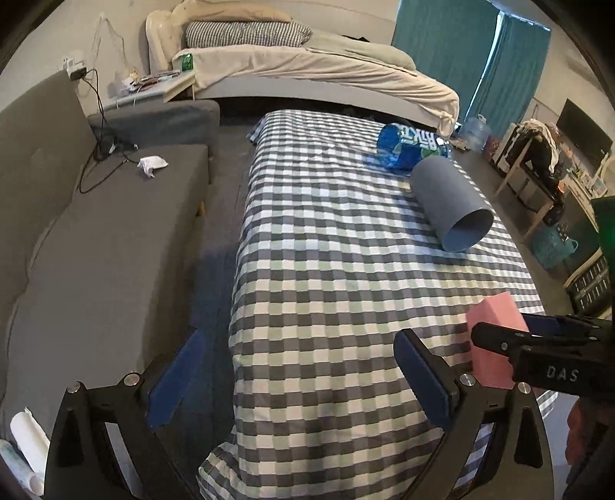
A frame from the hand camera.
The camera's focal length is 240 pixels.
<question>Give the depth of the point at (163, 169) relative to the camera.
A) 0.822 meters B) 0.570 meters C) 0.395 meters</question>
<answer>B)</answer>
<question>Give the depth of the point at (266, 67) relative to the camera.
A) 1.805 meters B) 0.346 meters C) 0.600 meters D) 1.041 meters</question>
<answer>D)</answer>
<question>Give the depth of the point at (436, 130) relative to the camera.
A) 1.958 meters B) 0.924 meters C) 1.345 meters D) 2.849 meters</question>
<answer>C)</answer>
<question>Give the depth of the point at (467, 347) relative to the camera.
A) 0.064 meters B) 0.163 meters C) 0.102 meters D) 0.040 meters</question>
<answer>B)</answer>
